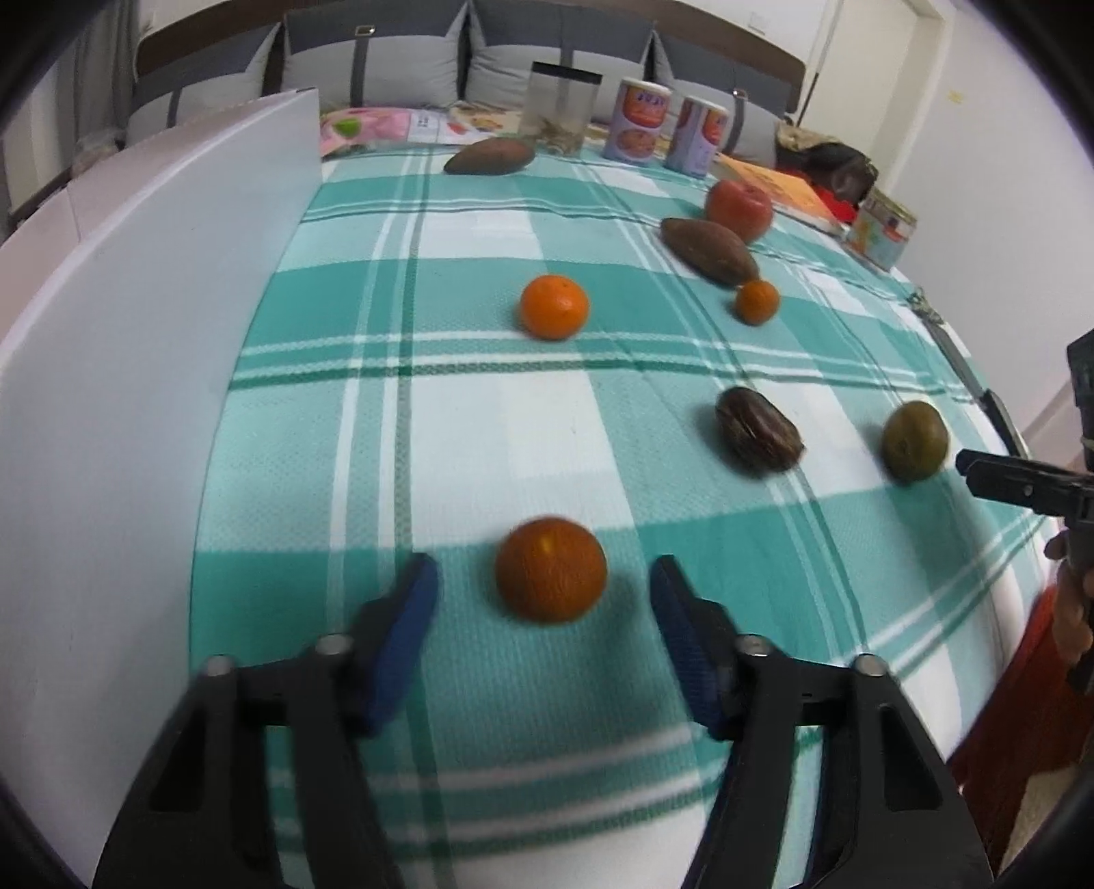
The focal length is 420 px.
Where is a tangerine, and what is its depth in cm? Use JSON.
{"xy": [552, 301], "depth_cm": 18.2}
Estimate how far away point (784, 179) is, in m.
0.516
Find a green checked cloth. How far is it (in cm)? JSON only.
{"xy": [393, 412], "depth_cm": 15.8}
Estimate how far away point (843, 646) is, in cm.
12.5
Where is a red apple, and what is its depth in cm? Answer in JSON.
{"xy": [738, 205], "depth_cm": 30.3}
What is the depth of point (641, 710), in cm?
10.8
